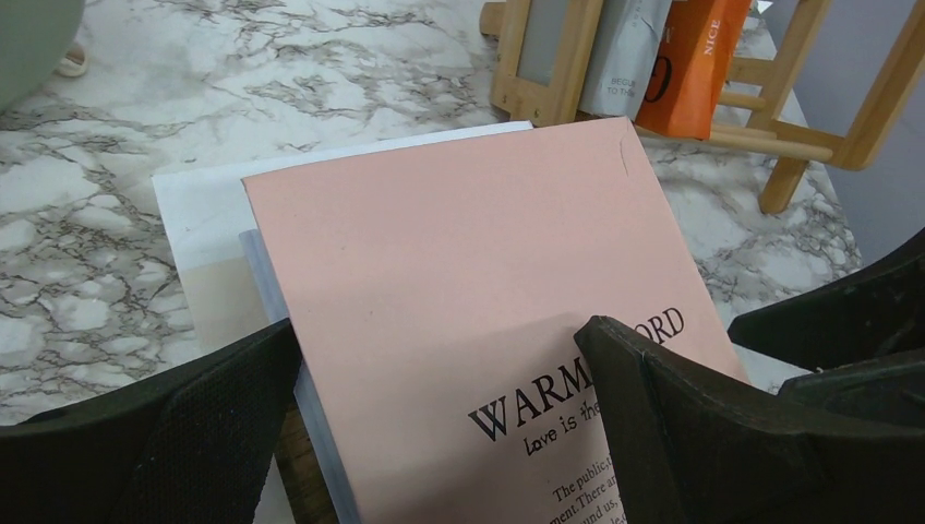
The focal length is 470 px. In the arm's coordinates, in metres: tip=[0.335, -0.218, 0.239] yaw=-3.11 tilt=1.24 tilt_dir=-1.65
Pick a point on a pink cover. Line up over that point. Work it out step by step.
Pink cover: pixel (454, 246)
Spot straight below the gripper: (443, 326)
Error right in the image ≈ -0.002 m
Error up in the image ≈ 0.020 m
Image right, in the arm's axes = (cos(yaw), sin(yaw)) = (cos(-3.11), sin(-3.11)) = (-1.000, -0.032)
Image up, in the arm's axes = (-sin(yaw), cos(yaw)) = (0.032, -1.000)
Move = error right × image right + error up × image up = -0.002 × (-1.000, -0.032) + 0.020 × (0.032, -1.000) = (0.003, -0.020) m
Goal = tip + move = (0.335, -0.218) + (0.003, -0.020) = (0.338, -0.238) m
Distance to move = √(0.003² + (-0.020)²) = 0.02022 m
Already lined up (within 0.02 m)? 0.02022 ≥ 0.02, so no
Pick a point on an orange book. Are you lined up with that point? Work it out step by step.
Orange book: pixel (701, 46)
Spot straight below the gripper: (443, 326)
Error right in the image ≈ 0.188 m
Error up in the image ≈ 0.210 m
Image right, in the arm's axes = (cos(yaw), sin(yaw)) = (cos(-3.11), sin(-3.11)) = (-1.000, -0.032)
Image up, in the arm's axes = (-sin(yaw), cos(yaw)) = (0.032, -1.000)
Move = error right × image right + error up × image up = 0.188 × (-1.000, -0.032) + 0.210 × (0.032, -1.000) = (-0.181, -0.216) m
Goal = tip + move = (0.335, -0.218) + (-0.181, -0.216) = (0.154, -0.434) m
Distance to move = √((-0.181)² + (-0.216)²) = 0.282 m
Lined up (within 0.02 m)? 0.282 ≥ 0.02, so no
